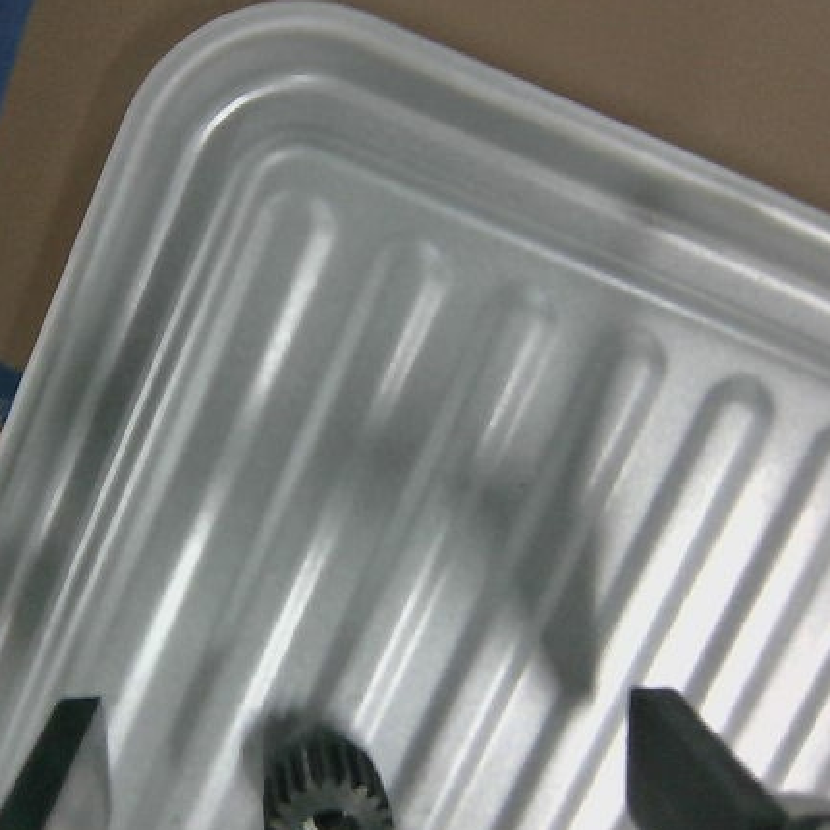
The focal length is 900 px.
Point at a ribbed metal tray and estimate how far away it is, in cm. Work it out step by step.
Position in the image: (446, 375)
Edge pixels: (377, 20), (377, 767)
Apparent size = 767 - 20 = 747 px
Actual size ~ 12.7 cm
Distance from the camera = focal length * actual size / apparent size = 900 * 12.7 / 747 = 15.3 cm
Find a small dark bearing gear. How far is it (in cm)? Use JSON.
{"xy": [319, 811], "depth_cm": 15.0}
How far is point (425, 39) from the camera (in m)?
0.141
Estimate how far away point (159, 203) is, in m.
0.146
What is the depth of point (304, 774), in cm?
15.0
